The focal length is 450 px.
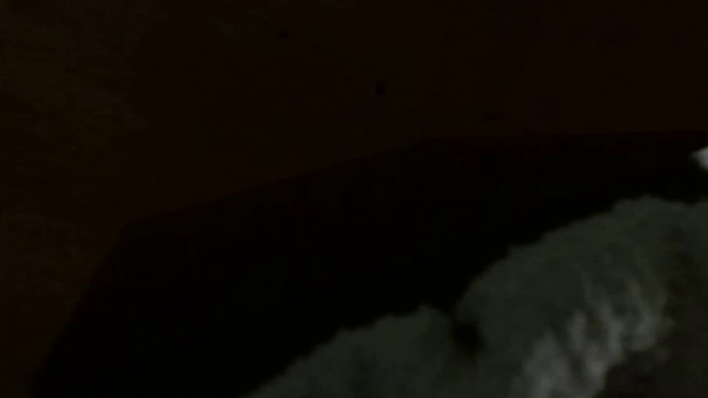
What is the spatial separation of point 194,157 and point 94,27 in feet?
0.311

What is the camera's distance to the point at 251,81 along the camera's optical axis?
0.289 m

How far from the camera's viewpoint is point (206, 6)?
276 millimetres

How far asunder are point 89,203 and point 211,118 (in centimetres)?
9.9

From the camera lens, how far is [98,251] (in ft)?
1.017

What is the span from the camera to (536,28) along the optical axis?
0.293m

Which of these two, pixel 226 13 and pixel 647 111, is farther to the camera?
pixel 647 111

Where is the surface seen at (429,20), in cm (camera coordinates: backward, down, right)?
(-28.7, -11.5, 4.8)

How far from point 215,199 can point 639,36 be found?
306 mm

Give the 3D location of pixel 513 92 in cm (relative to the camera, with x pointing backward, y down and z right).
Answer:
(-30.2, -7.2, 10.8)

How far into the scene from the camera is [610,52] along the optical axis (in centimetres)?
30.0

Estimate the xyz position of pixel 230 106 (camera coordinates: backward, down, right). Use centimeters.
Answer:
(-29.2, -5.9, -7.9)

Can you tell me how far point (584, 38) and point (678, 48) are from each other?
0.223 feet

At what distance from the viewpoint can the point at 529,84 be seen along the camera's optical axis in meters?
0.301

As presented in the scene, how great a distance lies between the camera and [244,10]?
0.912 ft

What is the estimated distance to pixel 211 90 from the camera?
0.289 metres

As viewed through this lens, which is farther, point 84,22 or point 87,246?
point 87,246

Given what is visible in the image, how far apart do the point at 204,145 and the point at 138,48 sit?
6.9 centimetres

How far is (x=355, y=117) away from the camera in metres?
0.299

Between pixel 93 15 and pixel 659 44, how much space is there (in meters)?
0.363
